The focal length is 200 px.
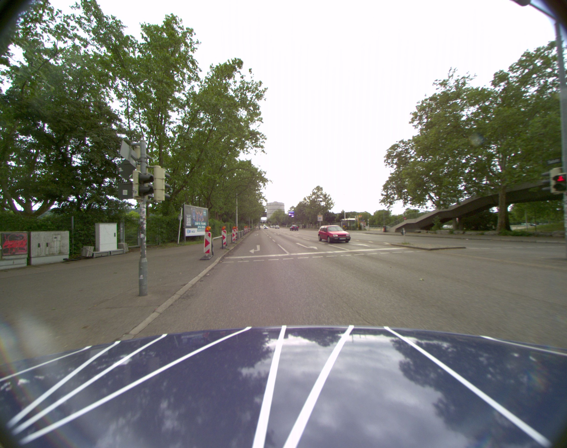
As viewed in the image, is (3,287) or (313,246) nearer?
(3,287)

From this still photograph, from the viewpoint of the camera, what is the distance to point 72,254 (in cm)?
1055

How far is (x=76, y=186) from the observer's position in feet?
34.7

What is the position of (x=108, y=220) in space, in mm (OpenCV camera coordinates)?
(-10902, -366, 12302)

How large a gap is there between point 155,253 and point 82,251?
10.5 feet

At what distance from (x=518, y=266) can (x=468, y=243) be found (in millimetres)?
10565

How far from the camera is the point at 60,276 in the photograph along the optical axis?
276 inches

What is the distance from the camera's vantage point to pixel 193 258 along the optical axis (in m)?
10.3

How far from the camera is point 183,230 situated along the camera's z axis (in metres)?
17.4

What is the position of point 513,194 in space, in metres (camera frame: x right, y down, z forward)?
(23.47, -3.27, 20.37)

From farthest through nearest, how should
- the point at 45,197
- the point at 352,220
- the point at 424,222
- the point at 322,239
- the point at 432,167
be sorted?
the point at 352,220 > the point at 424,222 > the point at 432,167 > the point at 322,239 > the point at 45,197

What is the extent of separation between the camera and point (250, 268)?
8.10 metres

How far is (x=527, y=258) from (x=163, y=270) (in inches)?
580

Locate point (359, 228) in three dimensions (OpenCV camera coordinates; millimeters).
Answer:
(16266, 472, 43500)

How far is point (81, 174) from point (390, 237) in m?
26.8

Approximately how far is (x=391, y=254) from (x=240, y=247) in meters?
11.1

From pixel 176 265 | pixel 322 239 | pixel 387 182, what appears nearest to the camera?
pixel 176 265

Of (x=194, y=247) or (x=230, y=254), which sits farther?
(x=194, y=247)

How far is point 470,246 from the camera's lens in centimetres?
1294

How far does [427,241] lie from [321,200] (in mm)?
50231

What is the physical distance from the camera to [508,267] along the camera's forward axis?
692 cm

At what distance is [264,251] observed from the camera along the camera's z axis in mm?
13354

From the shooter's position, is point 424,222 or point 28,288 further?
point 424,222
